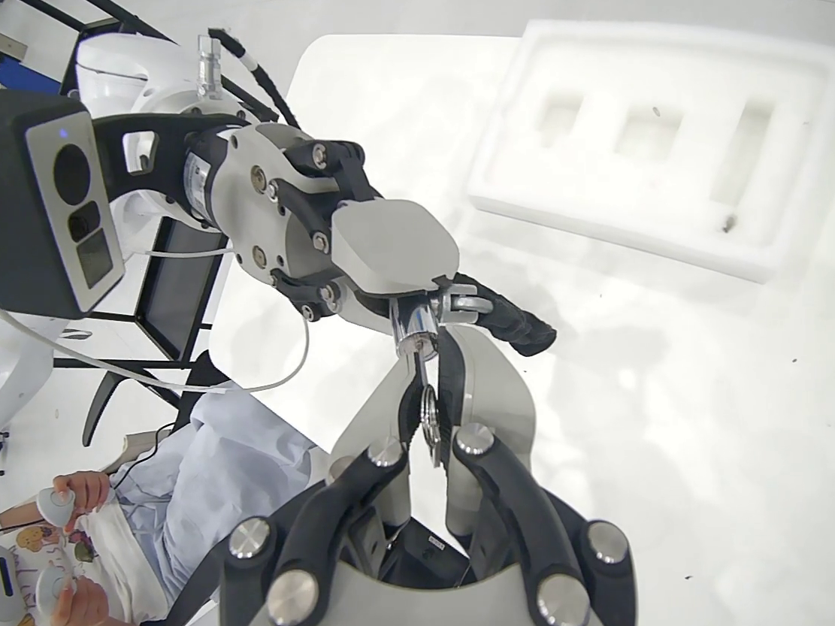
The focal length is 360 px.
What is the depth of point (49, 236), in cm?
10.4
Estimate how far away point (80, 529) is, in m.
0.66
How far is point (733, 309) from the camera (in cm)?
32.6
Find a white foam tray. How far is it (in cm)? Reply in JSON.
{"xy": [679, 142], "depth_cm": 32.5}
